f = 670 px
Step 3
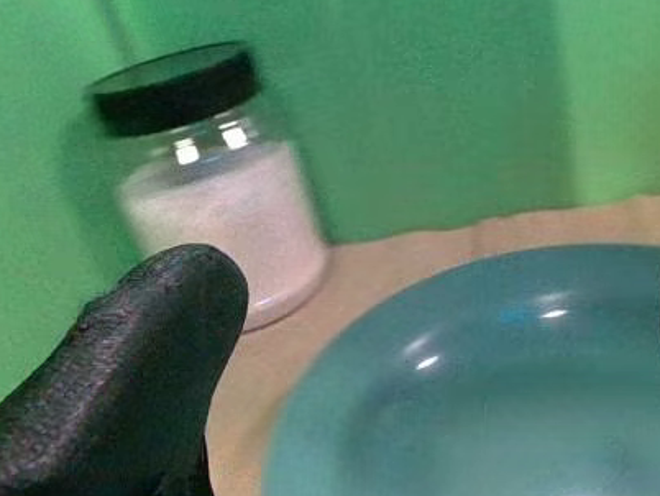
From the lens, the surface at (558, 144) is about 40.6 cm away.
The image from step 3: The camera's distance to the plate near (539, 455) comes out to 24.8 cm.
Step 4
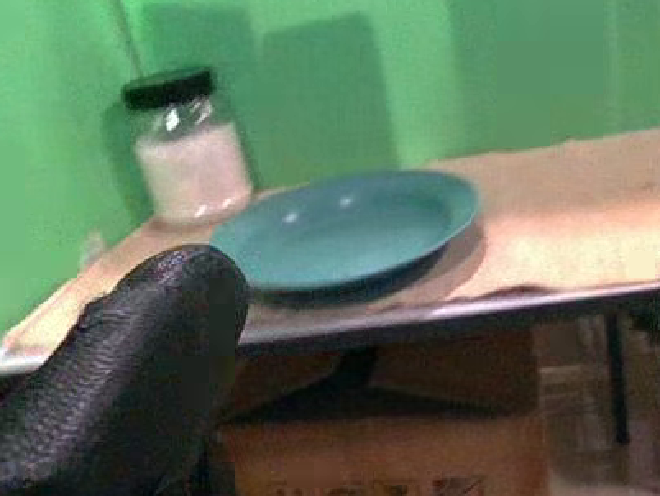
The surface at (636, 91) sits 65.2 cm from the camera.
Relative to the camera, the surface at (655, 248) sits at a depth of 46.0 cm.
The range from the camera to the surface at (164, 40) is 70.8 cm.
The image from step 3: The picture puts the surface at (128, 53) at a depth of 43.4 cm.
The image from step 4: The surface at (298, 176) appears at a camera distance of 74.5 cm.
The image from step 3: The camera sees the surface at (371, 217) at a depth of 45.1 cm.
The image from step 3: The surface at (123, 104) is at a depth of 34.2 cm.
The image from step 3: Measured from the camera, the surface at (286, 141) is 40.1 cm away.
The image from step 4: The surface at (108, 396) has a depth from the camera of 6.7 cm.
